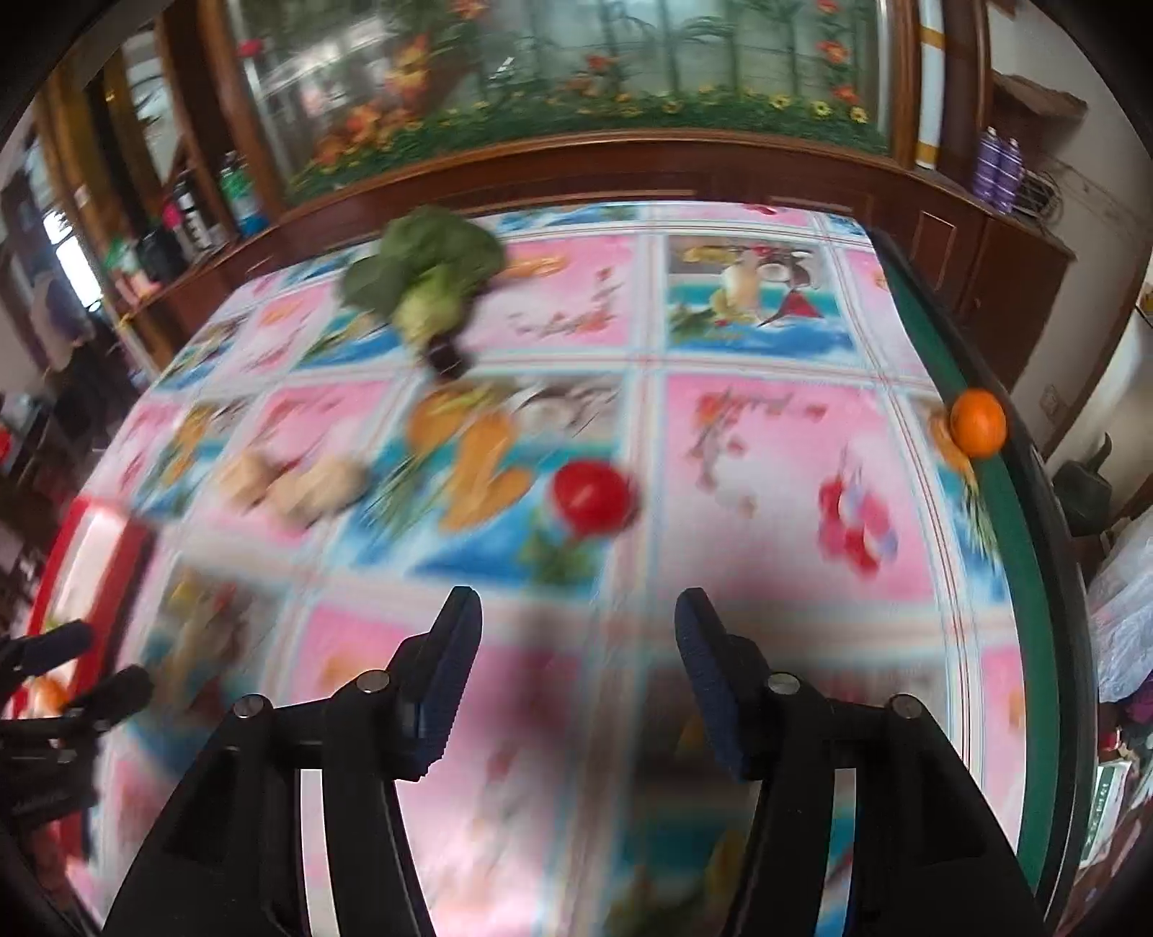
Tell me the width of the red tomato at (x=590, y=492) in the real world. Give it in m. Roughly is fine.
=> Approx. 0.03 m.
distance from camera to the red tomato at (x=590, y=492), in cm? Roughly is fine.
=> Approx. 16 cm.
